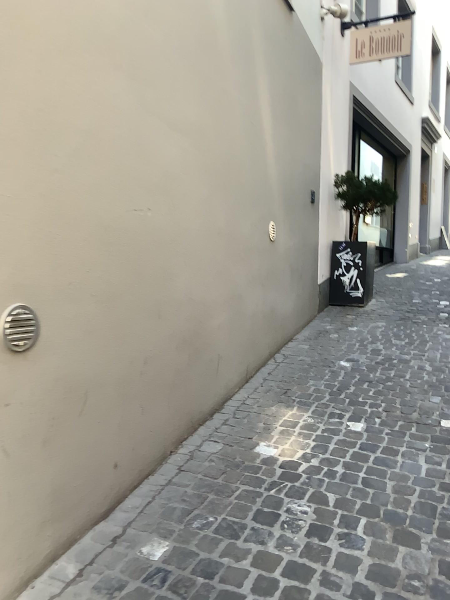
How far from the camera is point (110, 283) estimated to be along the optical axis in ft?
6.53

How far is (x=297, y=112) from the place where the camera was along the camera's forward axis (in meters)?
4.64

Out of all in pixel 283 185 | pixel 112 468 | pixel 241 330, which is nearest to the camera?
pixel 112 468

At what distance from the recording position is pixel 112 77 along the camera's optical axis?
1945 millimetres

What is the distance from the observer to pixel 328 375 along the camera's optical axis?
138 inches

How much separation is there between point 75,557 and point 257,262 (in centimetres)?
234

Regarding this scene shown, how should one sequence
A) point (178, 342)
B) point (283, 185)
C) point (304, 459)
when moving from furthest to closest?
point (283, 185) > point (178, 342) > point (304, 459)

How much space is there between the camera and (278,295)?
13.5ft

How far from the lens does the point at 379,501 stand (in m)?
2.02

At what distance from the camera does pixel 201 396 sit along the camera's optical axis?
2842mm

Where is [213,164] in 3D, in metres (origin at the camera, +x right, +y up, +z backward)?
(-0.07, 0.77, -2.86)

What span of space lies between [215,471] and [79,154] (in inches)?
58.6

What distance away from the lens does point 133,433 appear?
86.1 inches

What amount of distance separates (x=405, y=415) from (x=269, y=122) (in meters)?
2.29

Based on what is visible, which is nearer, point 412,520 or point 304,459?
point 412,520

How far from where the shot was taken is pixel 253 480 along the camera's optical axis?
7.26 feet

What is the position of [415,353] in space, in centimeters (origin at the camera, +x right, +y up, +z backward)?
(146, -43, -385)

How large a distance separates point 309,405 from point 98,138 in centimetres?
194

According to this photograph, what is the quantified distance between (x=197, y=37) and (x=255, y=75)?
0.96 m

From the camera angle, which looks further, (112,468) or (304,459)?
(304,459)

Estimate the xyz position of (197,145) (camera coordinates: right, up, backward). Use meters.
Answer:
(-0.15, 0.81, -2.66)

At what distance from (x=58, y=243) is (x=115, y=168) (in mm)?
451
